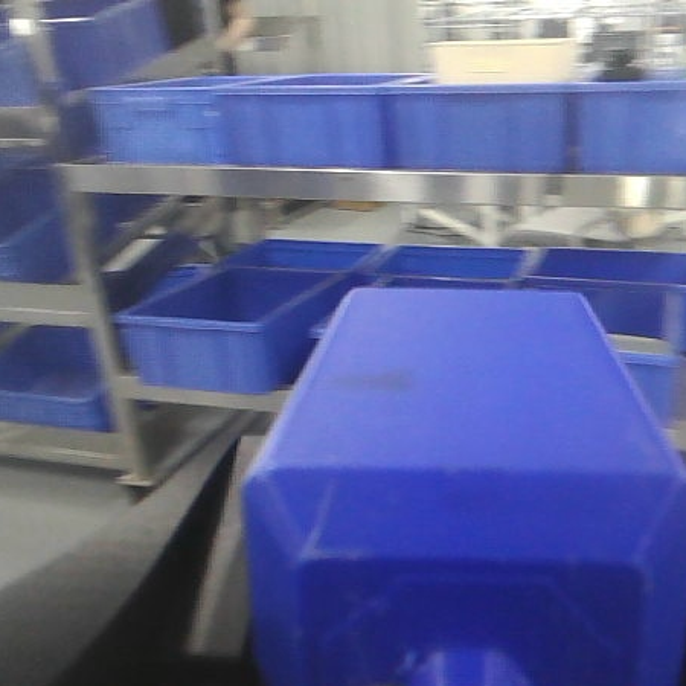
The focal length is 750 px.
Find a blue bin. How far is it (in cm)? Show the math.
Pixel: (668, 125)
Edges: (676, 79), (680, 172)
Apparent size = √((680 - 676)² + (172 - 79)²) = 93 px
True size ≈ 15.5 cm
Depth = focal length × true size / apparent size = 750 × 15.5 / 93 = 125.0 cm
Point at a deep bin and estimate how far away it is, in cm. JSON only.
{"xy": [232, 331], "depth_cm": 170.8}
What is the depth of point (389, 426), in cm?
8.5
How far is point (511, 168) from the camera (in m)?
1.376
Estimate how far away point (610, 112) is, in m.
1.264
